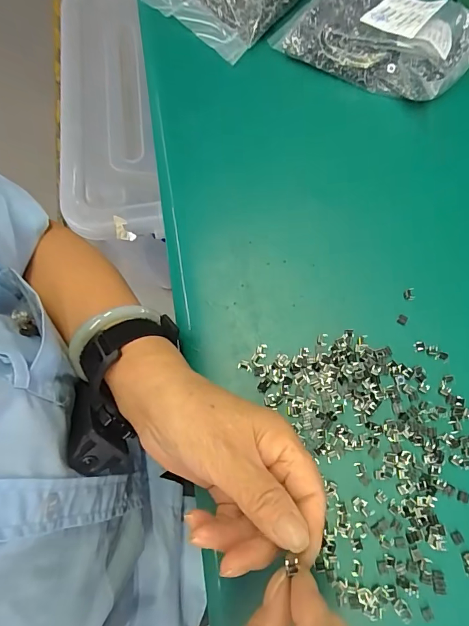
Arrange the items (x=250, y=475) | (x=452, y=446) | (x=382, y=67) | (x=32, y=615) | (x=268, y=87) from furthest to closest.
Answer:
1. (x=268, y=87)
2. (x=382, y=67)
3. (x=452, y=446)
4. (x=32, y=615)
5. (x=250, y=475)

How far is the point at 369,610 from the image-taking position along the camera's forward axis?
22.7 cm

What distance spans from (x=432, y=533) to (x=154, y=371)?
20.3cm

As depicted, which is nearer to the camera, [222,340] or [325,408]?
[325,408]

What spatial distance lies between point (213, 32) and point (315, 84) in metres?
0.107

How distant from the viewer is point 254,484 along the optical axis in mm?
198

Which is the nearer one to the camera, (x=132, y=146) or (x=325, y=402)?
(x=325, y=402)

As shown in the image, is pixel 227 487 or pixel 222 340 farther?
pixel 222 340

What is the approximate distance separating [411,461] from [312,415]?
0.073 meters

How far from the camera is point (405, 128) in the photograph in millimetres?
371

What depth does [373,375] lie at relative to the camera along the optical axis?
0.271 meters

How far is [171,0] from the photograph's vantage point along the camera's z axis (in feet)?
1.344

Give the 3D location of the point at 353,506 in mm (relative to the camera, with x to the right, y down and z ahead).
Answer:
(79, 128, 248)

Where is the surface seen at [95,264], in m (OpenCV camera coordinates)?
(-0.105, -0.035, 0.330)

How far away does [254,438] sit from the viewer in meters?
0.211

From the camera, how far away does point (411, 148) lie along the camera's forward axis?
388 millimetres

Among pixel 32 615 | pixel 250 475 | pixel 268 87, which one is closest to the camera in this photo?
pixel 250 475

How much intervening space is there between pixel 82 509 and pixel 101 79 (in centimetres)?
103.5

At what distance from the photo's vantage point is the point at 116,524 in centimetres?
30.5

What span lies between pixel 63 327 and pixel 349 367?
0.665 ft

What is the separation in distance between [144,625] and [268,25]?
56.2 cm

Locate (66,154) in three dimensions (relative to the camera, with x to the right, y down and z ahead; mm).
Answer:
(-417, -398, 1109)

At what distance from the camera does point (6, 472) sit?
216 mm
